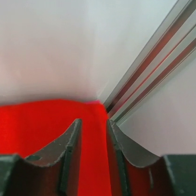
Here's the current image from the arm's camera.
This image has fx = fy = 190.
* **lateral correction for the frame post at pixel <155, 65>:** right
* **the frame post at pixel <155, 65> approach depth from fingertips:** 5.9 cm
